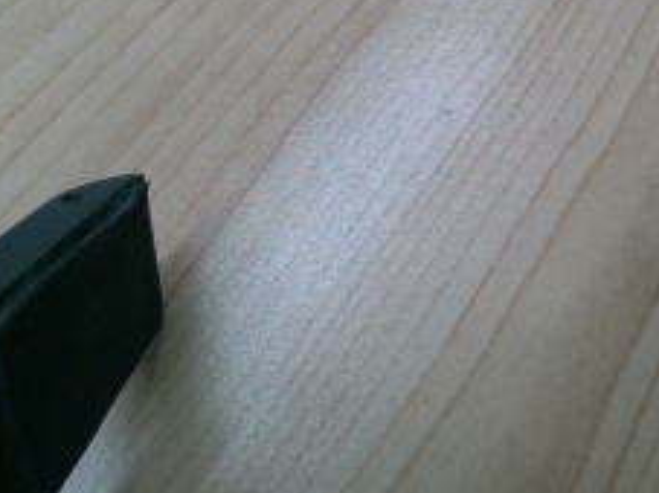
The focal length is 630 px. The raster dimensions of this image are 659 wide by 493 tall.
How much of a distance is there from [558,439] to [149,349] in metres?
0.07

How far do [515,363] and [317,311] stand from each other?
0.106 feet

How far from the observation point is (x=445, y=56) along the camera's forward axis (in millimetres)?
119

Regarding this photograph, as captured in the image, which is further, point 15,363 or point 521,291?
point 521,291

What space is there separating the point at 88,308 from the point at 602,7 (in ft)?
0.36

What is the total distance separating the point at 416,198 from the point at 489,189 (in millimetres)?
13

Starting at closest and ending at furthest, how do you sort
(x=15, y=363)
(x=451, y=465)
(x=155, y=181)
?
1. (x=15, y=363)
2. (x=451, y=465)
3. (x=155, y=181)

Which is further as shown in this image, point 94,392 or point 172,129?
point 172,129

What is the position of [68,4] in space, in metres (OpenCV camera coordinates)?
(-0.052, -0.049, 0.129)

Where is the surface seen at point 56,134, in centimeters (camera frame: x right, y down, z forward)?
(-4.9, -2.0, 11.9)

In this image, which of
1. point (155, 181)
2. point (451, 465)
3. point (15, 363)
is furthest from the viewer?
point (155, 181)

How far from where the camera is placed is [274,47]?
0.12 meters

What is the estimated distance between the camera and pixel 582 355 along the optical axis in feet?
0.32

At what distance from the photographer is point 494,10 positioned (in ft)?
0.40

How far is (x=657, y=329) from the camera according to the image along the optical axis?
9.7 cm

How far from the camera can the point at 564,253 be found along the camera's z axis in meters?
0.10

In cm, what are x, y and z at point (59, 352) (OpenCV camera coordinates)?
(-2.9, 1.2, 7.4)

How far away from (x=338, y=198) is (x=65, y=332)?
5.0 centimetres

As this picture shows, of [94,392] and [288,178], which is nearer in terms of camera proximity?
[94,392]

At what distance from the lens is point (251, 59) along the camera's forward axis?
121 mm

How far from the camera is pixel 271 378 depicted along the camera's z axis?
0.329 feet

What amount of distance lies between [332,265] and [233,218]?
0.02 metres

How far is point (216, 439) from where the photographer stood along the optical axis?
0.322ft
